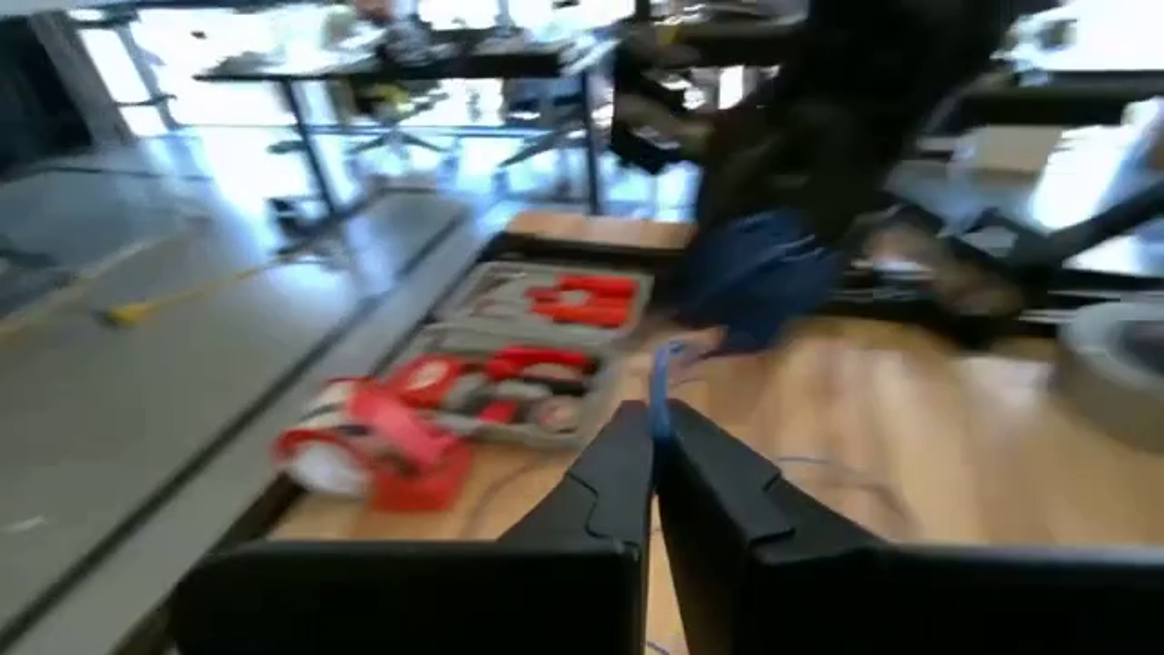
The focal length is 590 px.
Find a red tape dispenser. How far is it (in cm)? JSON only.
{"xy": [361, 452], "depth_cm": 42.1}
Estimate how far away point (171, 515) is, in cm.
153.6
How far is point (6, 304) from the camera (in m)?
2.53
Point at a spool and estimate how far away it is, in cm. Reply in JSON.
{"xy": [1110, 370], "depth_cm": 45.3}
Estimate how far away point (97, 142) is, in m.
4.07
